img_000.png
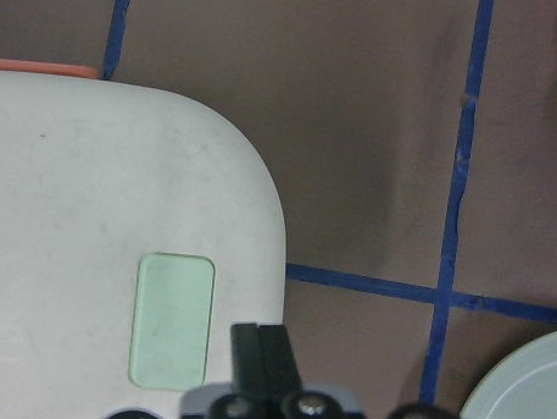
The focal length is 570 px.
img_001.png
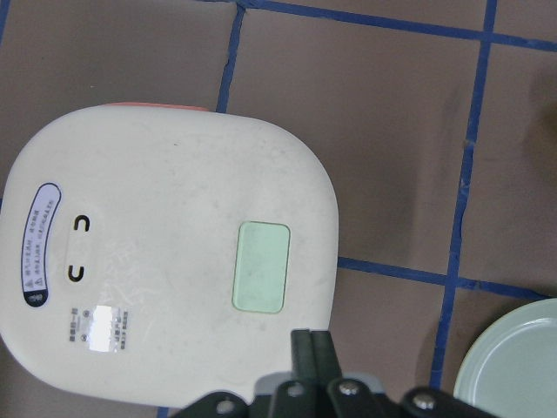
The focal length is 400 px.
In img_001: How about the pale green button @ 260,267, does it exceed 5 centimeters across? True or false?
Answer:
false
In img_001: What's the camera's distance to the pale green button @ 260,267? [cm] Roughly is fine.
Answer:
20 centimeters or so.
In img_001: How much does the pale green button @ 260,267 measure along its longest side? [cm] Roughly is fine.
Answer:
It measures roughly 4 centimeters.
